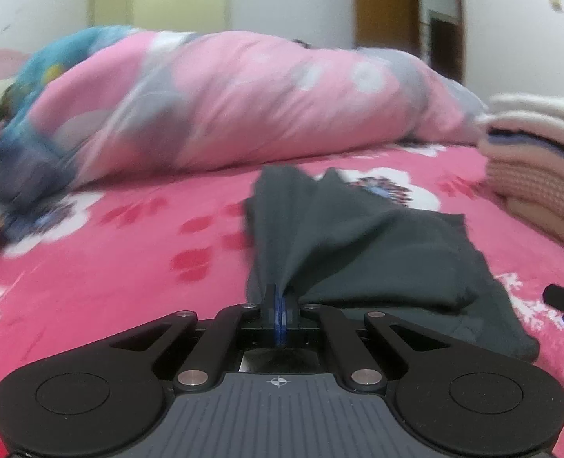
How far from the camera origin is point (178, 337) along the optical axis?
0.08m

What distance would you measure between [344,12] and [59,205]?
254.2cm

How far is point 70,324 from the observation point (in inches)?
9.01

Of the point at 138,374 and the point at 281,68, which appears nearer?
the point at 138,374

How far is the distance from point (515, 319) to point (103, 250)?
1.598 feet

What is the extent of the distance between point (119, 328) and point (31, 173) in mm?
388

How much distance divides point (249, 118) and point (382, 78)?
13.82 inches

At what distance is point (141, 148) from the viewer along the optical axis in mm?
509

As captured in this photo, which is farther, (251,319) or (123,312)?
(123,312)

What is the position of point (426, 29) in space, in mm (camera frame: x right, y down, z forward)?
(1354, -1853, 2040)

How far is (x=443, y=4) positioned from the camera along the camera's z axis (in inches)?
68.10

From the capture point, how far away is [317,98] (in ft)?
1.86

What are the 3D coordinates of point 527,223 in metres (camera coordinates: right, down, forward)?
(0.451, -0.008, 0.400)

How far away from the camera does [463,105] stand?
76.6cm

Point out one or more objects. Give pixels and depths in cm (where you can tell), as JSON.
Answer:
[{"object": "rolled pink quilt", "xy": [240, 103], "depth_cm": 50.9}, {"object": "pink floral bedspread", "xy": [102, 264], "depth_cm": 32.5}, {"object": "dark grey garment", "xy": [361, 248]}]

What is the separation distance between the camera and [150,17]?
5.016 ft

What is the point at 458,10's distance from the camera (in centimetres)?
139.0

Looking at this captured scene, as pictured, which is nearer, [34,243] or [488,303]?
[488,303]
